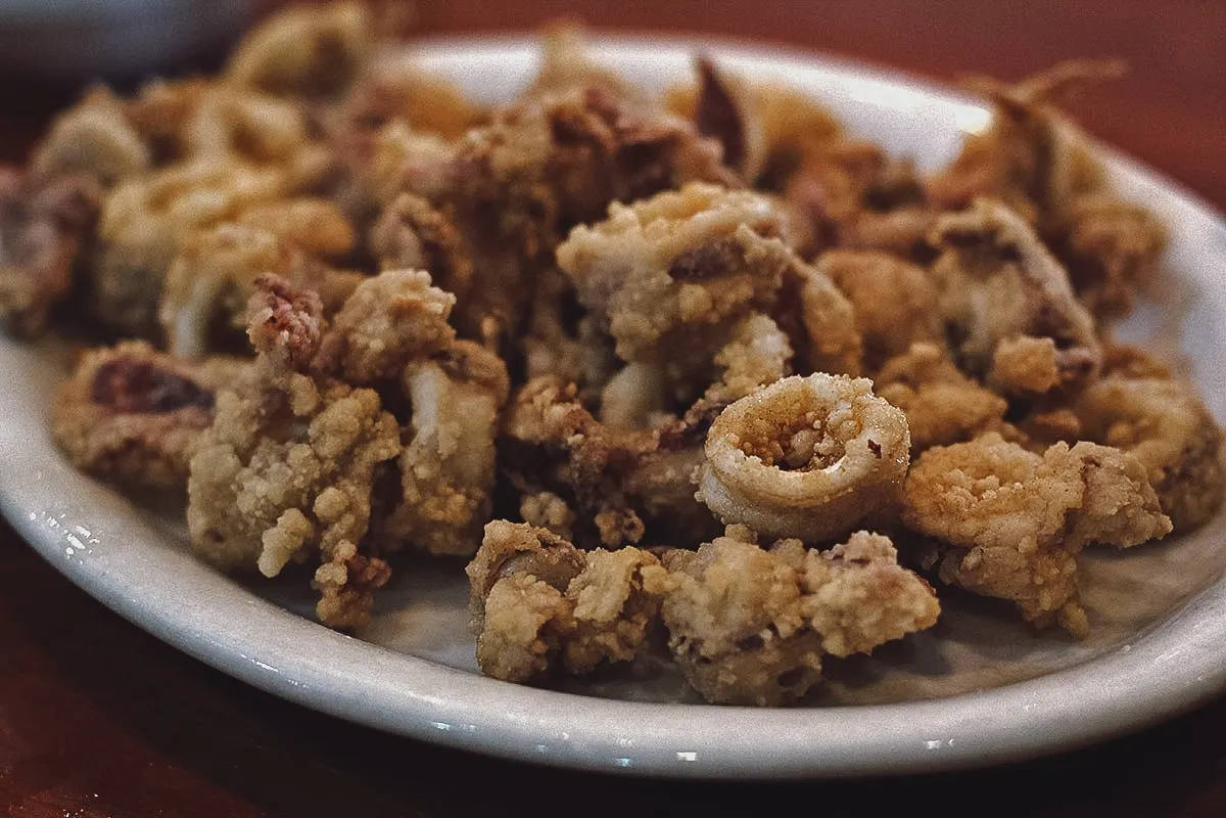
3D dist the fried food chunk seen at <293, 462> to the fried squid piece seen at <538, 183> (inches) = 3.3
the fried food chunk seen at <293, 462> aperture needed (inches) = 1.6
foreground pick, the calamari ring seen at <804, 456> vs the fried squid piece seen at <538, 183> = calamari ring
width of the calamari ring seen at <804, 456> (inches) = 1.5
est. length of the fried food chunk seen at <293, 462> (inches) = 2.6
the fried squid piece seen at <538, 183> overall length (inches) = 2.7
